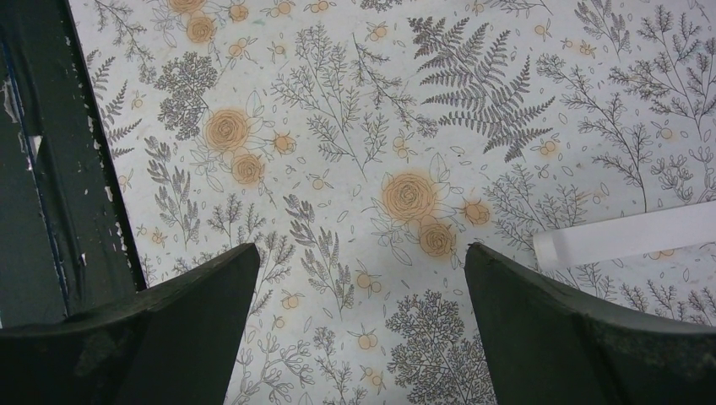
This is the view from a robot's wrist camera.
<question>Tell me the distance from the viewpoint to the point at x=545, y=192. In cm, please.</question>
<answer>Roughly 29.7cm.</answer>
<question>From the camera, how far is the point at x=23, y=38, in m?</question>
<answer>About 0.354m.</answer>
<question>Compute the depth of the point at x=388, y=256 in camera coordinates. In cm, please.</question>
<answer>I'd estimate 29.9cm.</answer>
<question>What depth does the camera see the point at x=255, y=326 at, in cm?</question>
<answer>Roughly 29.8cm from the viewpoint.</answer>
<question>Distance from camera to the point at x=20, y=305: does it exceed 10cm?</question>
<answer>Yep.</answer>
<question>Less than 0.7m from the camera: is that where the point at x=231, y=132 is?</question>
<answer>Yep.</answer>
